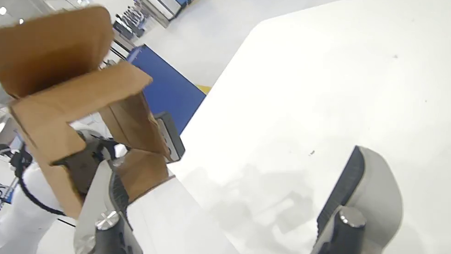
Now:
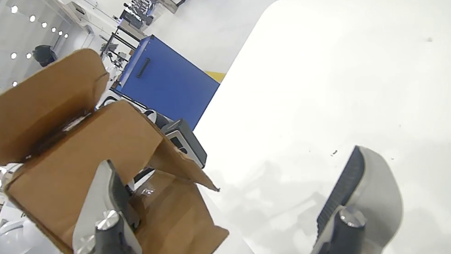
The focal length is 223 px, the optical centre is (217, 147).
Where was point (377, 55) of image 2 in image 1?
[351, 69]
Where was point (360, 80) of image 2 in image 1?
[335, 91]
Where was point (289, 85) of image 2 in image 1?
[272, 94]
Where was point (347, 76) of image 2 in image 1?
[324, 88]
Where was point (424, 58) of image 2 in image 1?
[391, 72]
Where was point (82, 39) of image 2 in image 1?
hidden
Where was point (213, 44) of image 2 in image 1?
[202, 59]
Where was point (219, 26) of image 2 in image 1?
[209, 43]
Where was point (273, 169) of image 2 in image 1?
[255, 171]
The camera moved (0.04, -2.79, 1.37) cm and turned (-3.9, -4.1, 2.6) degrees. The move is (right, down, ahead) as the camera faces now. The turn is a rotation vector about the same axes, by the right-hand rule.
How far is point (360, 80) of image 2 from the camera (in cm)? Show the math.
In image 1: (335, 91)
Lens distortion: small
With the camera's turn undone = (335, 91) rotated by (3.9, 4.1, -2.6) degrees = (356, 66)
Parallax in y = 66 − 80 = -14 px
Pixels from centre = 66 − 147 = -81 px
Depth = (focal length × move down − pixels from centre × move ahead) / parallax = (223 × (-2.79) − (-81) × 1.37) / (-14) = (-622.17 − (-110.97)) / (-14) = -511.2 / (-14) = 36.5 cm
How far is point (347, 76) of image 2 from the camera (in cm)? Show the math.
In image 1: (324, 88)
Lens distortion: small
With the camera's turn undone = (324, 88) rotated by (3.9, 4.1, -2.6) degrees = (344, 63)
Parallax in y = 63 − 76 = -13 px
Pixels from centre = 63 − 147 = -84 px
Depth = (focal length × move down − pixels from centre × move ahead) / parallax = (223 × (-2.79) − (-84) × 1.37) / (-13) = (-622.17 − (-115.08)) / (-13) = -507.09 / (-13) = 39.0 cm
